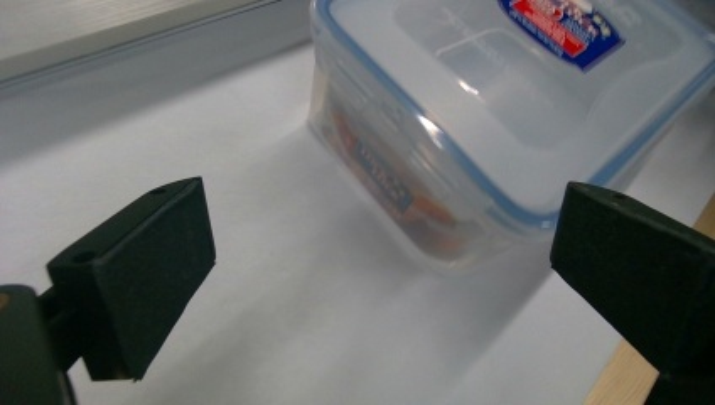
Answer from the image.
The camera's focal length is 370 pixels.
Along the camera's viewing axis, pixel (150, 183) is 16.0 centimeters out.
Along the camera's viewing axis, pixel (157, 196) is 8.1 centimeters out.
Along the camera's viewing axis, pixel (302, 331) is 14.4 centimeters out.
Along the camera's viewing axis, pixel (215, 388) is 12.8 centimeters out.
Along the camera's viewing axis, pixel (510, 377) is 15.2 centimeters out.
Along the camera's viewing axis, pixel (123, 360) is 6.4 centimeters out.
